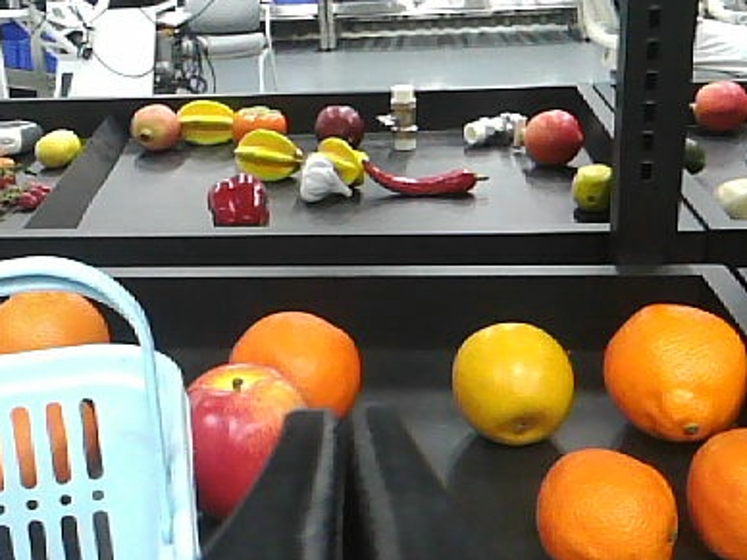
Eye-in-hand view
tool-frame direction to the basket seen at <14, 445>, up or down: down
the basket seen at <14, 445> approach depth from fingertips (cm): 31.5
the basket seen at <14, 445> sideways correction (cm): left 15.7
